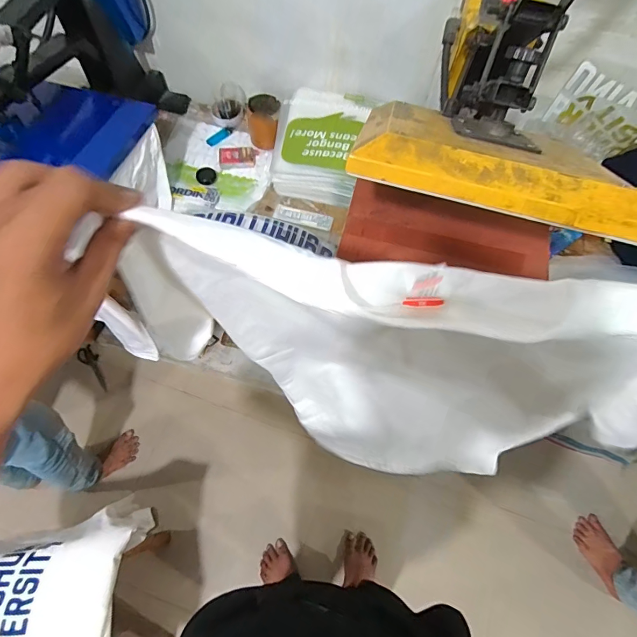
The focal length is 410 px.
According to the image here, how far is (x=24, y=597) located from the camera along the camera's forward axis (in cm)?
79.5

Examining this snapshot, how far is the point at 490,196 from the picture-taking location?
0.479 metres

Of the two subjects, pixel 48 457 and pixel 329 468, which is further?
pixel 329 468

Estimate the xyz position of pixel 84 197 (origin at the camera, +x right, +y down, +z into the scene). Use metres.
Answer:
(-0.126, -0.065, 0.221)

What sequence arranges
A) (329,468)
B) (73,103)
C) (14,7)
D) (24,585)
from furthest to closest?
(329,468)
(73,103)
(24,585)
(14,7)

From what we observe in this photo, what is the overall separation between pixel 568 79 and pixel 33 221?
101.6 cm

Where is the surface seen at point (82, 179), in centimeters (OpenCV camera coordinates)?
(-13.0, -7.6, 22.5)

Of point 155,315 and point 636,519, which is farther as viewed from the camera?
point 636,519

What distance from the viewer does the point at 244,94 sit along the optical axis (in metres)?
1.057

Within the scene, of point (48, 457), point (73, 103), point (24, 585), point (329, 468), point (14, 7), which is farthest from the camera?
point (329, 468)

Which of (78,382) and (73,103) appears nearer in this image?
(73,103)

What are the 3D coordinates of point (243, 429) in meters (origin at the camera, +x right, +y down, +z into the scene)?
(-0.270, 0.400, 1.481)

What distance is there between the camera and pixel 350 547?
4.343ft

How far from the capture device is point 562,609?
1324 millimetres

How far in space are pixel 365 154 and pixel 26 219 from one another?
374mm

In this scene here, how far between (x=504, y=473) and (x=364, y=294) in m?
1.475

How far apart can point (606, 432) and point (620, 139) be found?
0.740 meters

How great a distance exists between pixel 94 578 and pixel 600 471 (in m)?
1.558

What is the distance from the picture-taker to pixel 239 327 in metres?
0.466

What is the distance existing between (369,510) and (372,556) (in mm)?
134

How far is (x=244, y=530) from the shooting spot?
135.2 cm

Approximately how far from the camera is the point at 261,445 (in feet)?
4.780

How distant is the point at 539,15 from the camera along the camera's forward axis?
53.7 centimetres
